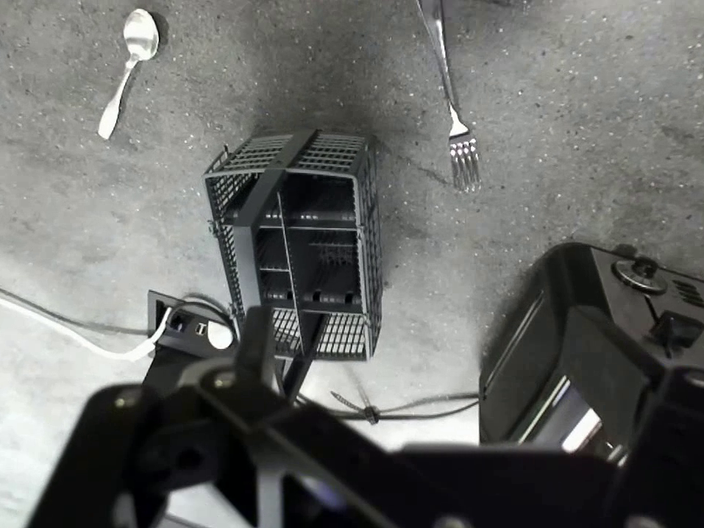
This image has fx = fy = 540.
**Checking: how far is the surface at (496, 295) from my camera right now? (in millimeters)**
658 millimeters, roughly.

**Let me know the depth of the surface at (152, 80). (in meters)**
0.589 meters, roughly.

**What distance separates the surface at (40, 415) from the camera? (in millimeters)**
The camera is 1009 millimeters from the surface at (40, 415).

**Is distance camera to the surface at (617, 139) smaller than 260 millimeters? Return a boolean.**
False

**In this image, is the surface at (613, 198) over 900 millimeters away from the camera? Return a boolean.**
False

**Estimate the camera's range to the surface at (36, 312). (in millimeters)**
Around 842 millimeters.

